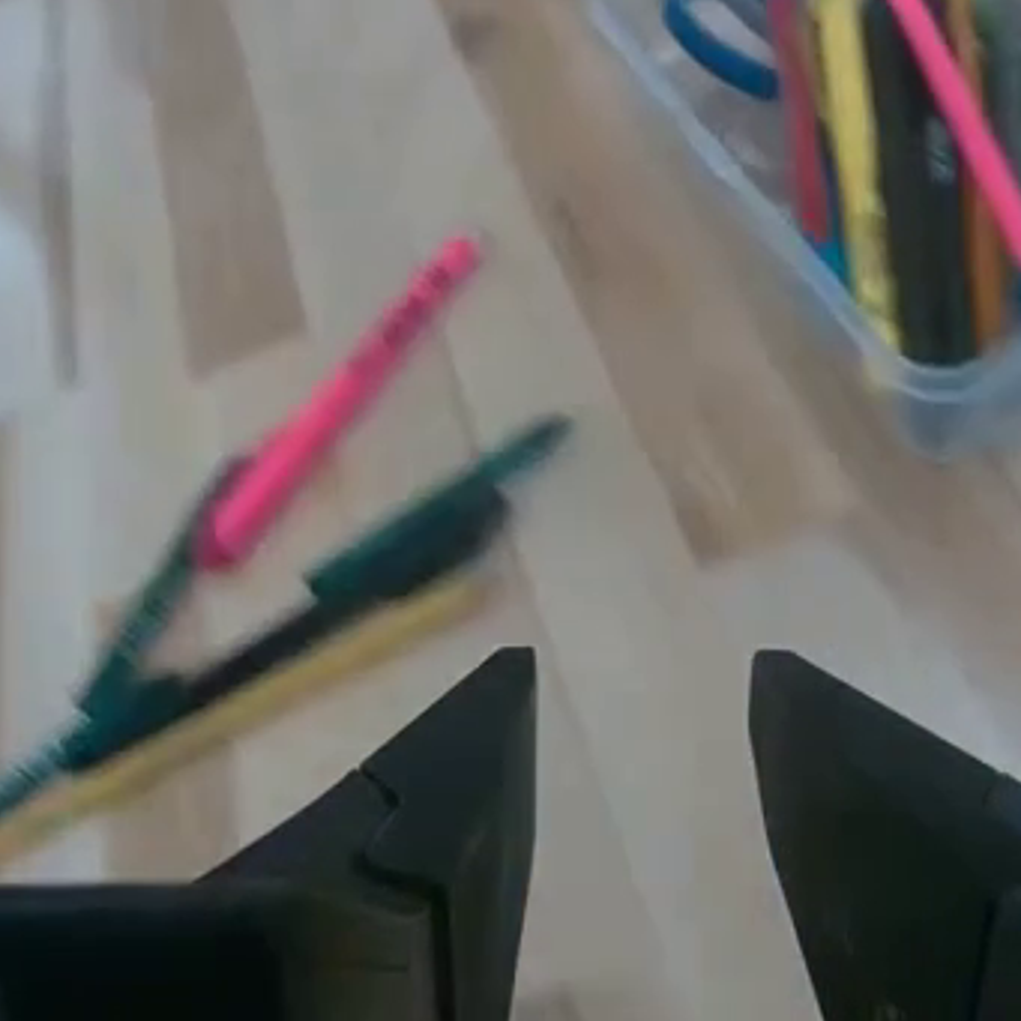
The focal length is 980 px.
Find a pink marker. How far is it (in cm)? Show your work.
Pixel: (247, 507)
Opposite edges: (204, 563), (466, 236)
Size in the image = sqrt((466 - 204)**2 + (563 - 236)**2) = 419 px
True size ~ 13.9 cm
Depth = focal length * true size / size in the image = 980 * 13.9 / 419 = 32.5 cm
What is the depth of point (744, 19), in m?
0.32
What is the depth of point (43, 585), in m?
0.32
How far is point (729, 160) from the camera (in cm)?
32.1
